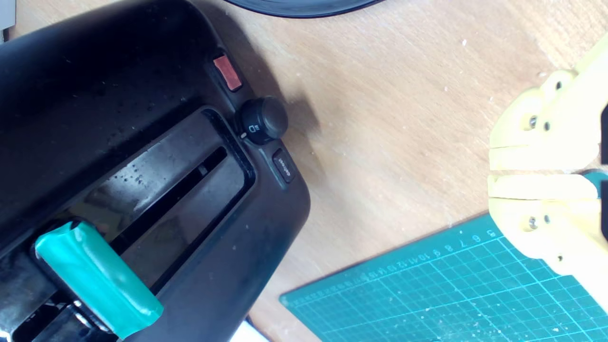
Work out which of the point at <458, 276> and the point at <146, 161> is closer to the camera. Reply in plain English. Of the point at <458, 276> and the point at <146, 161>, the shallower in depth is the point at <146, 161>.
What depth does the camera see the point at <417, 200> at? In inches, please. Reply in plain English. The point at <417, 200> appears at a camera distance of 13.0 in.
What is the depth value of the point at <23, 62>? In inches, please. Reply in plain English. From the lens, the point at <23, 62> is about 7.0 in away.
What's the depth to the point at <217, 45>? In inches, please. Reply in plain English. The point at <217, 45> lies at roughly 10.9 in from the camera.
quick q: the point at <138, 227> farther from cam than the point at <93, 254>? Yes.
